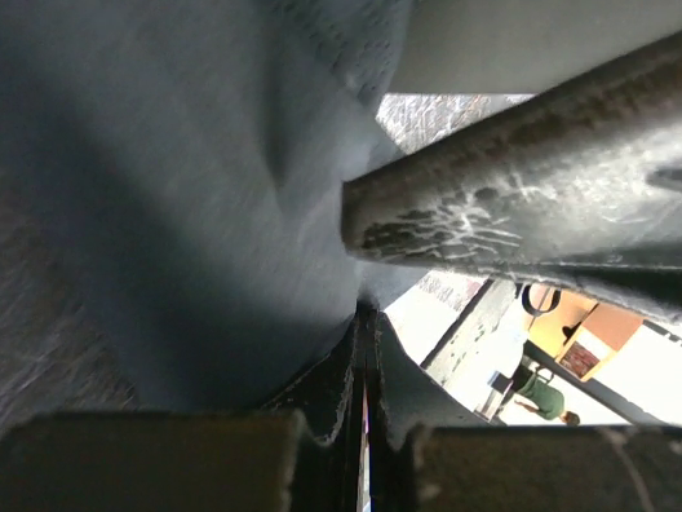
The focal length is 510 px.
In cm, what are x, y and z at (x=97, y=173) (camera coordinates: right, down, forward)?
(-2.8, -0.9, 5.9)

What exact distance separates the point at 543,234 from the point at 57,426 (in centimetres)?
5.6

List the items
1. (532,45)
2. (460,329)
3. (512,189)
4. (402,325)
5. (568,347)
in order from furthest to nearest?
(568,347)
(460,329)
(402,325)
(532,45)
(512,189)

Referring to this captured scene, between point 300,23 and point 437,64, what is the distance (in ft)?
0.083

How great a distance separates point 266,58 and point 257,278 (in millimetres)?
41

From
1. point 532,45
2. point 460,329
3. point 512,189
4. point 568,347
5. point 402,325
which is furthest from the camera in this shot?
point 568,347

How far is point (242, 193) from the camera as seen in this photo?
0.263 ft

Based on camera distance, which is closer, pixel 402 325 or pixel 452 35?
pixel 452 35

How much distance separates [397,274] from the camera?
0.520 ft

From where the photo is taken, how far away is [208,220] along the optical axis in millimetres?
77

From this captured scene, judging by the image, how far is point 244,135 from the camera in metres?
0.074

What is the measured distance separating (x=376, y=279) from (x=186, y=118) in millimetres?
91

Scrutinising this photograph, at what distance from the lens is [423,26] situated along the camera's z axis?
0.261 ft

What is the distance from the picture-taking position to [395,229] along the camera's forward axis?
6.4 cm

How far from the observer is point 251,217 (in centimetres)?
8.5

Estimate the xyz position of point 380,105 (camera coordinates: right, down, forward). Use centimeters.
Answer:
(0.8, -2.9, 9.6)

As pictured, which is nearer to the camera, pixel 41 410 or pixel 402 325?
pixel 41 410

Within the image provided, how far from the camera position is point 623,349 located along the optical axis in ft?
2.226

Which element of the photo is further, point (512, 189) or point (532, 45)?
point (532, 45)

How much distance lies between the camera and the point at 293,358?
0.125m

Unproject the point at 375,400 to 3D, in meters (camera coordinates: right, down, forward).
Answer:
(0.006, 0.024, 0.085)

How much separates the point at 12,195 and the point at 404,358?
77 millimetres
